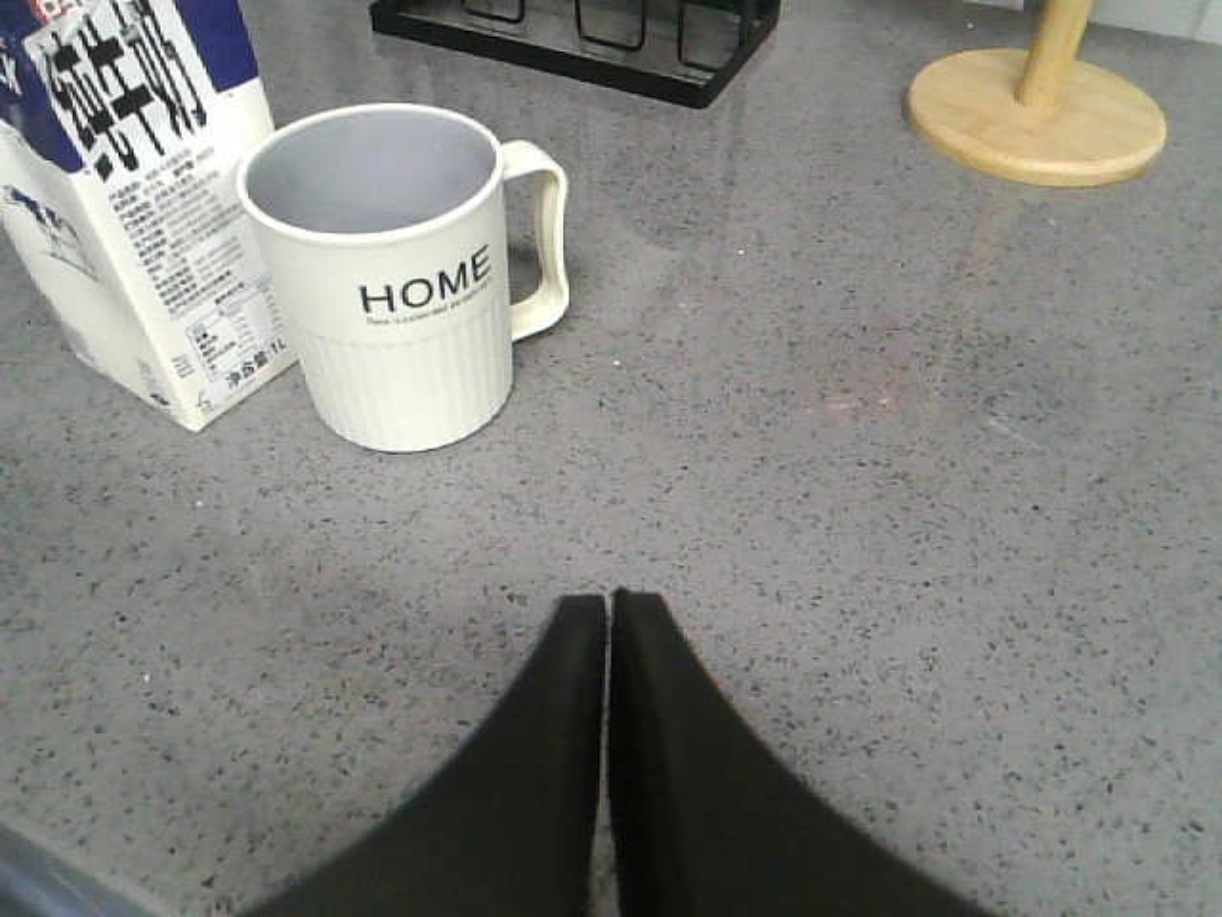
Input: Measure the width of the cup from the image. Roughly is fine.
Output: My estimate is 110 millimeters.
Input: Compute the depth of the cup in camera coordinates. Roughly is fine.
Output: It's roughly 347 millimeters from the lens.
